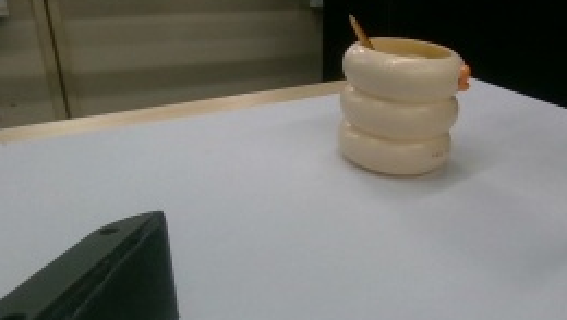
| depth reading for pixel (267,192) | 364 mm. |
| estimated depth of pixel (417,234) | 313 mm. |
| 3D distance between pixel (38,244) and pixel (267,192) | 149 mm. |
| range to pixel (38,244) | 299 mm. |
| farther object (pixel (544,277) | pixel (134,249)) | Pixel (544,277). |
